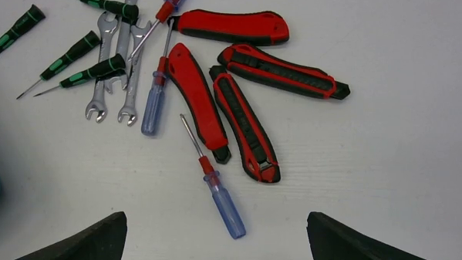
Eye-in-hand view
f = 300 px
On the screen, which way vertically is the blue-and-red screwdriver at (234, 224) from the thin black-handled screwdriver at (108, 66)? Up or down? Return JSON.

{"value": "down"}

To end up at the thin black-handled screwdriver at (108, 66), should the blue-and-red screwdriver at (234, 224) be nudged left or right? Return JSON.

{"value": "left"}

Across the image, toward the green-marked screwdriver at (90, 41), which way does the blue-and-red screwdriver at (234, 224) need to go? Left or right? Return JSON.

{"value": "left"}

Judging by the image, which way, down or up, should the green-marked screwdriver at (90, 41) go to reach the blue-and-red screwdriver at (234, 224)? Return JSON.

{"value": "down"}

